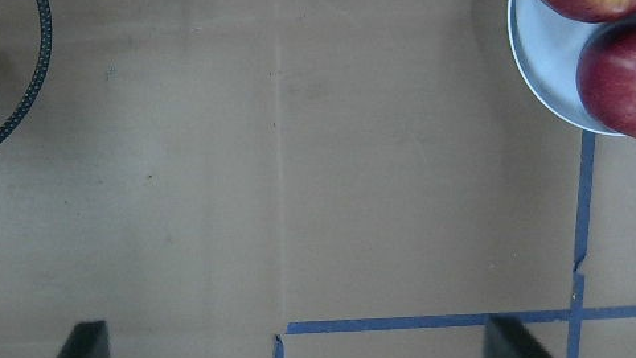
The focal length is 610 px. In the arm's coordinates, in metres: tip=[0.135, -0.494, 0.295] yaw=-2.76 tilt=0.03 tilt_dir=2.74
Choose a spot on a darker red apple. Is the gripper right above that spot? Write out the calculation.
Darker red apple: pixel (622, 69)
Where the gripper would land: (259, 143)
Gap right in the picture: about 0.232 m
Gap up in the picture: about 0.054 m
Picture right, in the arm's axes = (cos(yaw), sin(yaw)) = (cos(-2.76), sin(-2.76)) = (-0.928, -0.372)
Picture up, in the arm's axes = (-sin(yaw), cos(yaw)) = (0.372, -0.928)
Move = gap right * picture right + gap up * picture up = 0.232 * (-0.928, -0.372) + 0.054 * (0.372, -0.928) = (-0.195, -0.136) m
Target = tip + move = (0.135, -0.494) + (-0.195, -0.136) = (-0.060, -0.630) m
Length of the move = sqrt((-0.195)^2 + (-0.136)^2) = 0.238 m
Lined up (within 0.02 m)? 0.238 >= 0.02, so no
